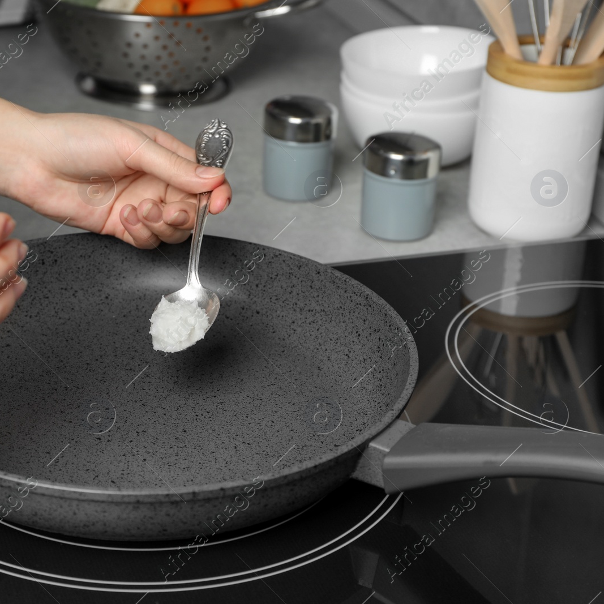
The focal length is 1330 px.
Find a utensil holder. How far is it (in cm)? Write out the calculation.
Pixel: (537, 145)
Opposite edges: (521, 239), (531, 36)
Span in pixels = √((531 − 521)² + (239 − 36)²) = 203 px
Real span ≈ 15.9 cm
Depth = focal length × real span / span in pixels = 1330 × 15.9 / 203 = 104.2 cm
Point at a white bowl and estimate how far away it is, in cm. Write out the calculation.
Pixel: (416, 60)
Opposite edges: (343, 61), (486, 58)
Span in pixels = √((486 − 343)² + (61 − 58)²) = 143 px
Real span ≈ 12.9 cm
Depth = focal length × real span / span in pixels = 1330 × 12.9 / 143 = 120.0 cm
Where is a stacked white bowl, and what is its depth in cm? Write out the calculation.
Pixel: (416, 83)
Opposite edges: (341, 81), (479, 87)
Span in pixels = √((479 − 341)² + (87 − 81)²) = 138 px
Real span ≈ 12.0 cm
Depth = focal length × real span / span in pixels = 1330 × 12.0 / 138 = 115.7 cm
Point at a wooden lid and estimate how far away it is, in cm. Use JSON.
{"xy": [547, 72], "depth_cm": 100.8}
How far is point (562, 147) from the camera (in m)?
1.032
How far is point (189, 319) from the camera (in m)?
0.883
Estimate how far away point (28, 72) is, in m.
1.404
